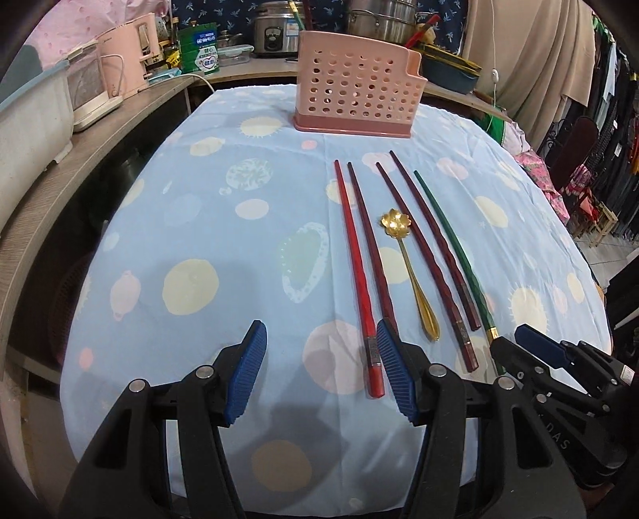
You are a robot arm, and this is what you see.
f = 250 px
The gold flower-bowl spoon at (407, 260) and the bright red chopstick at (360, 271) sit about 0.044 m from each other.
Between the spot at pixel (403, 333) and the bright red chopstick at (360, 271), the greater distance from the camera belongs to the bright red chopstick at (360, 271).
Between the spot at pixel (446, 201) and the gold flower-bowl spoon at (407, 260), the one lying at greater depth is the spot at pixel (446, 201).
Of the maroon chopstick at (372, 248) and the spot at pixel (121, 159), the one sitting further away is the spot at pixel (121, 159).
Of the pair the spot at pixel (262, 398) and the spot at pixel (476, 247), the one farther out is the spot at pixel (476, 247).
